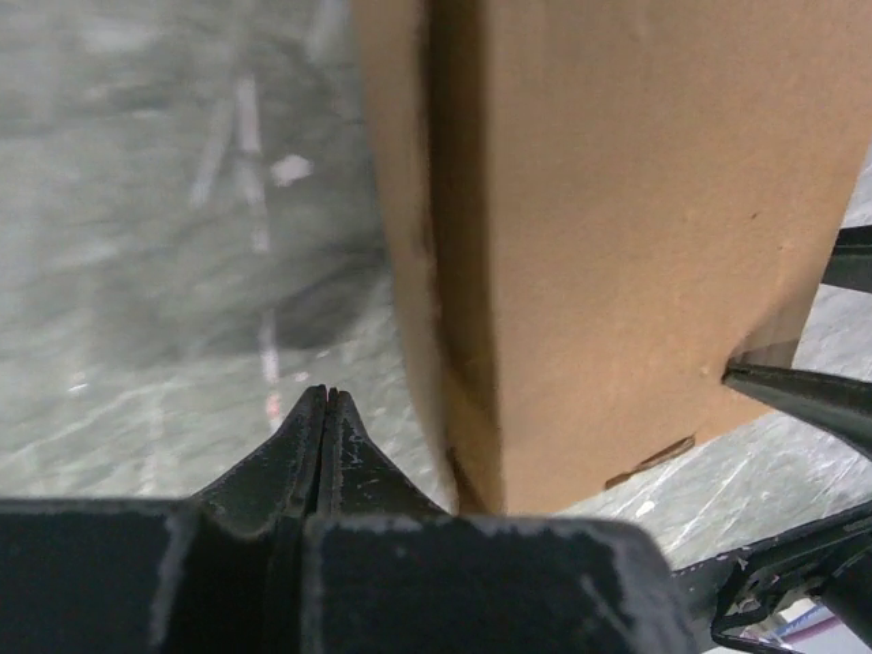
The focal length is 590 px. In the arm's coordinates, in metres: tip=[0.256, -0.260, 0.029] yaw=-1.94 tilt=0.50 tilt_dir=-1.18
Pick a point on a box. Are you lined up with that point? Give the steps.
Box: at (621, 139)
Spot straight below the gripper: (306, 357)
Offset right in the picture: about 0.041 m
Offset up in the picture: about 0.069 m
Picture right, in the arm's axes = (cos(yaw), sin(yaw)) = (cos(-1.94), sin(-1.94)) = (-0.361, -0.933)
Picture up, in the arm's axes = (-sin(yaw), cos(yaw)) = (0.933, -0.361)
Move = offset right * picture right + offset up * picture up = 0.041 * (-0.361, -0.933) + 0.069 * (0.933, -0.361) = (0.050, -0.063) m
Goal = tip + move = (0.256, -0.260) + (0.050, -0.063) = (0.306, -0.323) m
Length of the move = sqrt(0.050^2 + (-0.063)^2) = 0.080 m
Lined up (within 0.02 m)? 0.080 >= 0.02, so no
